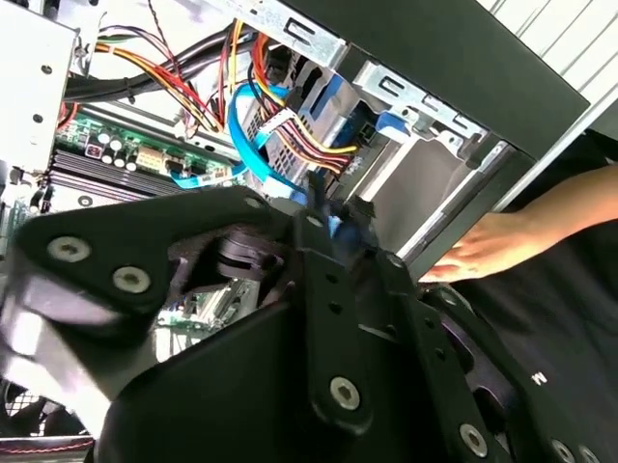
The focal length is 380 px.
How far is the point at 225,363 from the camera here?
67mm

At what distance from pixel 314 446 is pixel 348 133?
16.4 centimetres

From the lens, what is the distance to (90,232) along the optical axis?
0.072 m

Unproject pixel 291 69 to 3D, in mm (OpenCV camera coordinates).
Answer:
(-12, -114, 271)

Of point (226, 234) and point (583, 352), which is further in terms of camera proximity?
point (583, 352)

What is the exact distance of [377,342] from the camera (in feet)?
0.293

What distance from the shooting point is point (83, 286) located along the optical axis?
0.202 ft

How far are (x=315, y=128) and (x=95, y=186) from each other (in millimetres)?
214

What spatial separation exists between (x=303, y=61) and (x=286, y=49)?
25 millimetres

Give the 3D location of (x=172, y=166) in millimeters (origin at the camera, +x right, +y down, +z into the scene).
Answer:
(-114, -53, 322)

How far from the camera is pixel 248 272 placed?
114 millimetres

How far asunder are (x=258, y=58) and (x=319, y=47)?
3.8 centimetres

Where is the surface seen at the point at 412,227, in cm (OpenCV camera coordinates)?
(6.9, -0.1, 25.2)

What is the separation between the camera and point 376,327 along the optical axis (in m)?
0.104

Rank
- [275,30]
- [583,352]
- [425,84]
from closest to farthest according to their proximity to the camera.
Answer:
1. [275,30]
2. [425,84]
3. [583,352]

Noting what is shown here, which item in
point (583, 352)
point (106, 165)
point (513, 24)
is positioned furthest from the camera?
point (583, 352)

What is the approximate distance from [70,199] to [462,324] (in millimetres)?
342

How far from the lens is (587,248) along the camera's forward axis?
570 millimetres

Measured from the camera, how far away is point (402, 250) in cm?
25.1

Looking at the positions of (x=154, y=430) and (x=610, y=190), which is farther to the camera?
(x=610, y=190)

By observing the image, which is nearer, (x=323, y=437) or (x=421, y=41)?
(x=323, y=437)

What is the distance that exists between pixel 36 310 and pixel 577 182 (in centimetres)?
59.4

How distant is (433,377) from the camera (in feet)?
0.249
